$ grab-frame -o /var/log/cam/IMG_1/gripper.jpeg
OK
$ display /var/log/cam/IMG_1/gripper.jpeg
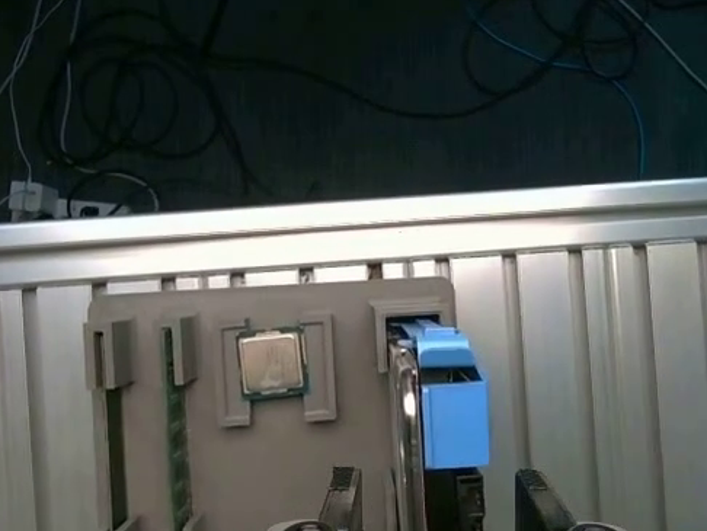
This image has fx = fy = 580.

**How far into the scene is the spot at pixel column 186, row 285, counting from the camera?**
Approximately 339 mm.

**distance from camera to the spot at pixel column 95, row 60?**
Maybe 1196 mm.

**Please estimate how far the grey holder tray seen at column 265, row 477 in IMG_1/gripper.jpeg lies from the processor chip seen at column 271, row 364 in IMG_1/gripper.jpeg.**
Looks like 66 mm.

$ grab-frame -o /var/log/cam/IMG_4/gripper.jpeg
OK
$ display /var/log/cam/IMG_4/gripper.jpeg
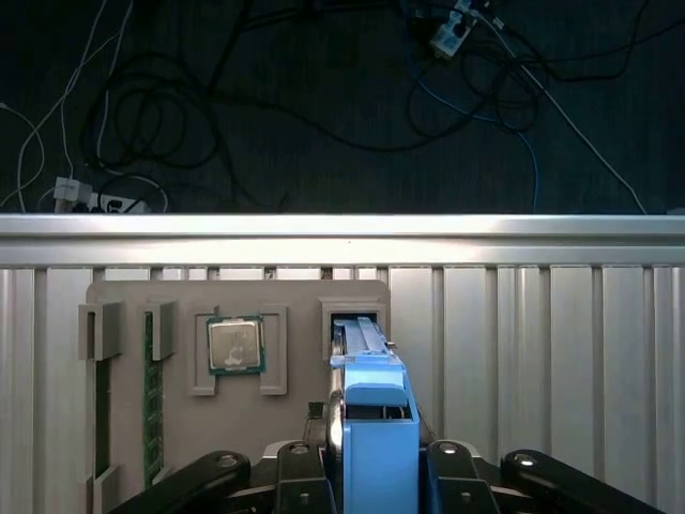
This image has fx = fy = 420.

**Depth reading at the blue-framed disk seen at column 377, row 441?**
About 113 mm from the camera.

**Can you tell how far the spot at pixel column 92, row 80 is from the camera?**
Around 1115 mm.

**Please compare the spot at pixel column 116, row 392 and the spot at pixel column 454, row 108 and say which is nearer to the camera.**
The nearer one is the spot at pixel column 116, row 392.

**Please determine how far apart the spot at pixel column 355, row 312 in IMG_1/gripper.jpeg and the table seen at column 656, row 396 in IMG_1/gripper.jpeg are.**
Straight line: 186 mm.

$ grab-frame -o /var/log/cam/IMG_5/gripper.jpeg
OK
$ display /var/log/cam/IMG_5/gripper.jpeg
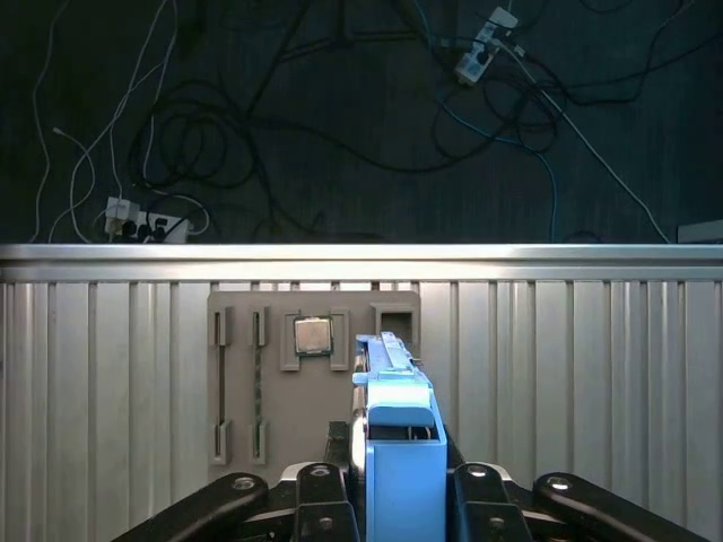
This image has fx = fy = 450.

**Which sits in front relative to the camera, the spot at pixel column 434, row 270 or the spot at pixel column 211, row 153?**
The spot at pixel column 434, row 270 is in front.

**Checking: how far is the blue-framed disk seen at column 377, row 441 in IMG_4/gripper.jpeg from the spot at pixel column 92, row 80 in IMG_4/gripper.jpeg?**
I'd say 1318 mm.

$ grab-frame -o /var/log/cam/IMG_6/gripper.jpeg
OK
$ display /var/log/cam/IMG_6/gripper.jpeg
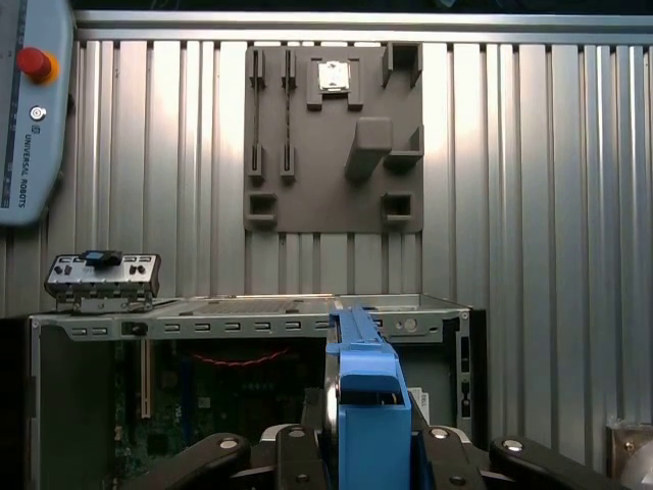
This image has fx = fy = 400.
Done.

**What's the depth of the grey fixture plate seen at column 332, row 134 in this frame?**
Close to 468 mm.

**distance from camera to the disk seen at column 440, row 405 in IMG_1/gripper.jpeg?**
175 mm from the camera.

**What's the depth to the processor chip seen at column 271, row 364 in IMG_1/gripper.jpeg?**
Depth: 316 mm.

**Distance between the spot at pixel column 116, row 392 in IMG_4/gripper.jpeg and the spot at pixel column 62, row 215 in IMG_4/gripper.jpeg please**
About 128 mm.

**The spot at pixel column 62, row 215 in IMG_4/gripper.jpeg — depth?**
294 mm or so.

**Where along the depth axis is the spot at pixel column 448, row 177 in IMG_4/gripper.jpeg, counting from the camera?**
The spot at pixel column 448, row 177 in IMG_4/gripper.jpeg sits about 1148 mm away.

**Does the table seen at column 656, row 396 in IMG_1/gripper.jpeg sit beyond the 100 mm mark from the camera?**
Yes.

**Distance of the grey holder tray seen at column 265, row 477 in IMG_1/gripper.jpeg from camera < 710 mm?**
Yes.

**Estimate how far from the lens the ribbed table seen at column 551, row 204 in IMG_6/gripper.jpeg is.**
The camera is 477 mm from the ribbed table seen at column 551, row 204 in IMG_6/gripper.jpeg.

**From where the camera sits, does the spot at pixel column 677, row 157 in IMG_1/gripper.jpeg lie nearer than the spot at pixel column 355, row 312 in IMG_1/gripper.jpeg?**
No.

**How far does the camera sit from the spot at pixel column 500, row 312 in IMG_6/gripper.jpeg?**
The depth is 471 mm.

